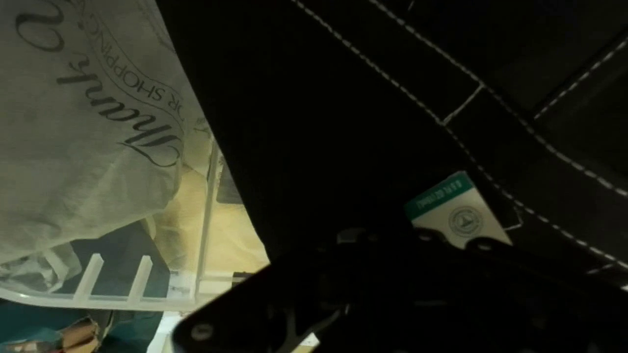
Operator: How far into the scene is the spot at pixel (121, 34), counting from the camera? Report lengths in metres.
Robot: roughly 0.294 m
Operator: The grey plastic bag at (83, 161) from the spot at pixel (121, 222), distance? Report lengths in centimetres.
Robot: roughly 4.9 cm
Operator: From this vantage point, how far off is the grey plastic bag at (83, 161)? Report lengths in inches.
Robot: roughly 9.7 in
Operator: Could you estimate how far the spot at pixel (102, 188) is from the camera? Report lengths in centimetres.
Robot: roughly 24.7 cm
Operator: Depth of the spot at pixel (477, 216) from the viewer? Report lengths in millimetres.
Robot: roughly 142 mm
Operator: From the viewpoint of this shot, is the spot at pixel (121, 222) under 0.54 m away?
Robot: yes
